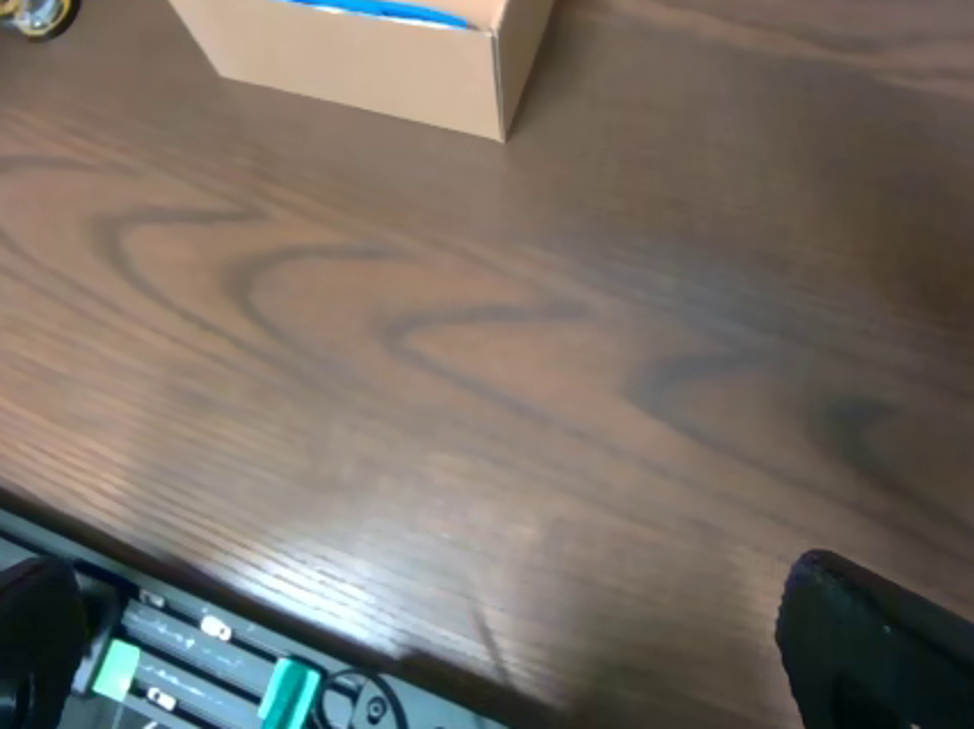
By how much should the gripper move forward to bring its tips level with the box @ column 426, row 74?
About 342 mm
